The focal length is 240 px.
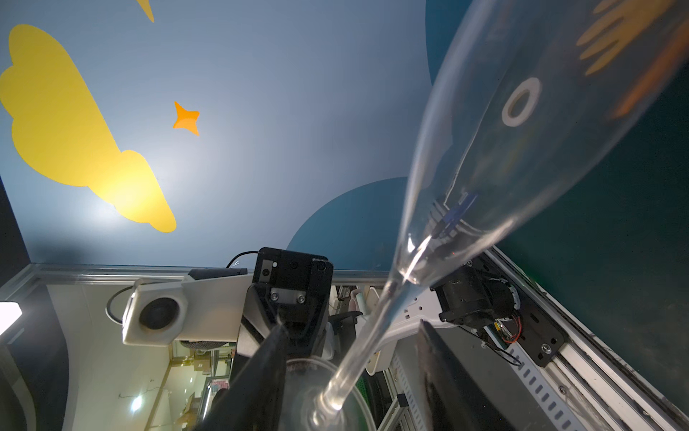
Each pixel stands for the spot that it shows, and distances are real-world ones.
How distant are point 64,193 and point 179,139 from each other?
25.9 cm

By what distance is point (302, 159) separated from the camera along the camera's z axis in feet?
1.899

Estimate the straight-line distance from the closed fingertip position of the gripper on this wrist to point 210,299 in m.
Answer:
0.138

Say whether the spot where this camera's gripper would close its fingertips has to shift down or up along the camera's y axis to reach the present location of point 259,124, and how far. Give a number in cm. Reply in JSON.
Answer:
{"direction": "up", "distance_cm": 20.6}

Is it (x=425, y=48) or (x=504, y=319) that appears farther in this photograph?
(x=425, y=48)

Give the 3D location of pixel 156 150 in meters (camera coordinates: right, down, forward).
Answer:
(-0.395, -0.098, 0.503)

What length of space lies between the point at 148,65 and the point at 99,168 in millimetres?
229

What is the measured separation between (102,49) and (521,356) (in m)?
0.879

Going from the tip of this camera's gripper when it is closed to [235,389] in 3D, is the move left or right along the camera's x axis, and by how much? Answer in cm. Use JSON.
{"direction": "left", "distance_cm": 2.9}

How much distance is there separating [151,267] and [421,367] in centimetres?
74.2

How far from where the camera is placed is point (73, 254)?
0.556m

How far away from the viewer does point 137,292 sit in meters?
0.158

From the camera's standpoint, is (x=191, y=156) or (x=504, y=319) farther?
(x=191, y=156)

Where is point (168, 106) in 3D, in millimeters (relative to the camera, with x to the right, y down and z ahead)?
(-348, -173, 472)

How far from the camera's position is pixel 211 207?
1.909 feet

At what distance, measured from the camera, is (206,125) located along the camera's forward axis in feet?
1.649

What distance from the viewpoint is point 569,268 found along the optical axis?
36.9 cm

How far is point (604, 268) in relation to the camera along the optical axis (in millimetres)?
331

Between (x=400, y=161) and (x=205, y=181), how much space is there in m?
0.479

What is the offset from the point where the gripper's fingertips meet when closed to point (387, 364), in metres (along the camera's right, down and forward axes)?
(0.142, 0.462, 0.718)

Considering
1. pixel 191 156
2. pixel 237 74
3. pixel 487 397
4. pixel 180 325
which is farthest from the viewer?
pixel 191 156

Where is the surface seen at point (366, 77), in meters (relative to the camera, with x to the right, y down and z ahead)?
(0.045, -0.253, 0.528)

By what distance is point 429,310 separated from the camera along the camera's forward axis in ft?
1.327

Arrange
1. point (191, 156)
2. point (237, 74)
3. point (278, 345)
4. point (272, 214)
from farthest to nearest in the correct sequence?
point (272, 214) → point (191, 156) → point (237, 74) → point (278, 345)

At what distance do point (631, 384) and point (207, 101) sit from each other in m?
0.769

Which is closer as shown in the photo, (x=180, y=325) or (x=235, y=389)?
(x=235, y=389)

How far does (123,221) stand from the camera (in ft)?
1.805
